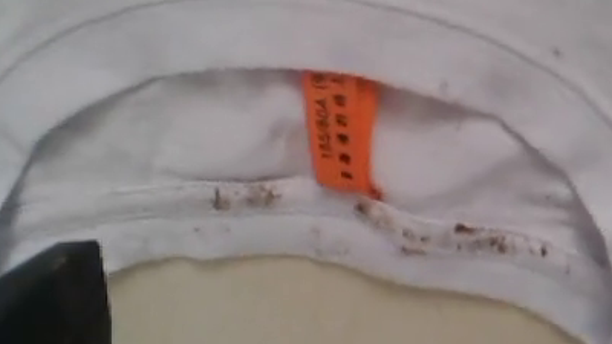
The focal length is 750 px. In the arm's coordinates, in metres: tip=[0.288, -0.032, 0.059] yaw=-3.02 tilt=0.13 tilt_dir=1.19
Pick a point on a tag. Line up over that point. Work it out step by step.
Tag: pixel (343, 133)
Spot straight below the gripper: (424, 90)
Error right in the picture ≈ -0.020 m
Error up in the picture ≈ -0.011 m
Picture right, in the arm's axes = (cos(yaw), sin(yaw)) = (cos(-3.02), sin(-3.02)) = (-0.993, -0.121)
Picture up, in the arm's axes = (-sin(yaw), cos(yaw)) = (0.121, -0.993)
Move = error right × picture right + error up × picture up = -0.020 × (-0.993, -0.121) + (-0.011) × (0.121, -0.993) = (0.019, 0.013) m
New position = tip + move = (0.288, -0.032) + (0.019, 0.013) = (0.307, -0.019) m
Distance to move = √(0.019² + 0.013²) = 0.023 m
Lined up to begin with (within 0.02 m)? 0.023 ≥ 0.02, so no
